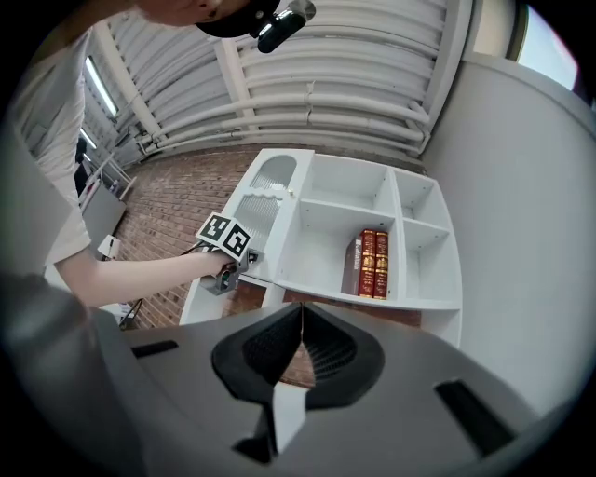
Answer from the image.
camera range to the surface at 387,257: 0.485m
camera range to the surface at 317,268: 0.663m
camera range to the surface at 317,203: 0.535m
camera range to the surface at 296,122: 1.037m
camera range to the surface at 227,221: 0.259m
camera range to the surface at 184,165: 1.383m
